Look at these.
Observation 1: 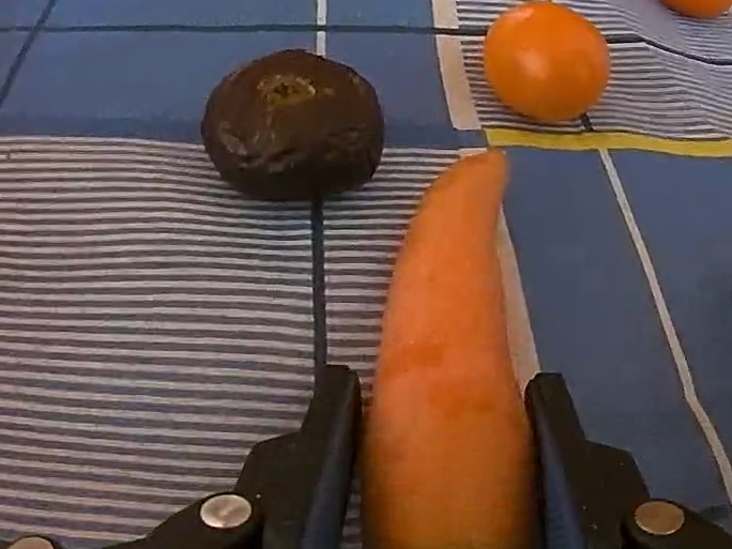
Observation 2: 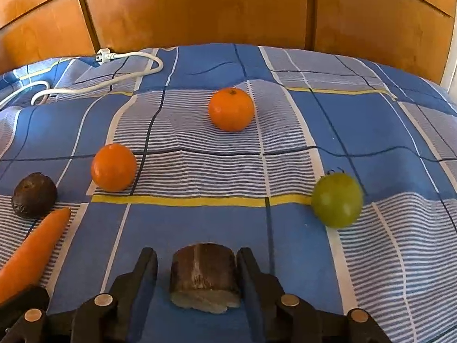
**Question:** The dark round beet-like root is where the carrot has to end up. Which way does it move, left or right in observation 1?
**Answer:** left

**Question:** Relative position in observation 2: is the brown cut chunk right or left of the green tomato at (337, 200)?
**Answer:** left

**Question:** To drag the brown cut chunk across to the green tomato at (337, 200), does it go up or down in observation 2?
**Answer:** up

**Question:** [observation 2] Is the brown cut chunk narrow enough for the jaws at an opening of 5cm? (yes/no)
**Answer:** yes

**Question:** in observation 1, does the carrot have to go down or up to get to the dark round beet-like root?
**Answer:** up

